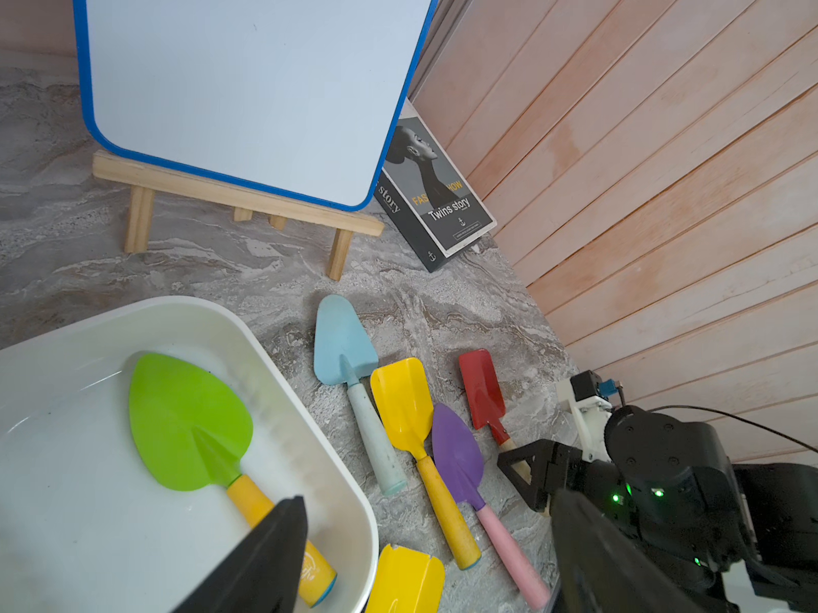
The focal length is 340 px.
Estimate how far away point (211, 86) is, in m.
0.240
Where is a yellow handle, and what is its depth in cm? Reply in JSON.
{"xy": [457, 535], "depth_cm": 33.7}
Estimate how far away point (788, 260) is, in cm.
47.5
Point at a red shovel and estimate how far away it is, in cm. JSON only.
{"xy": [485, 397], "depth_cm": 45.0}
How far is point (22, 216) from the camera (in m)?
0.262
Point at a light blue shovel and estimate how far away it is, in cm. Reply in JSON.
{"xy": [345, 356], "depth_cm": 36.6}
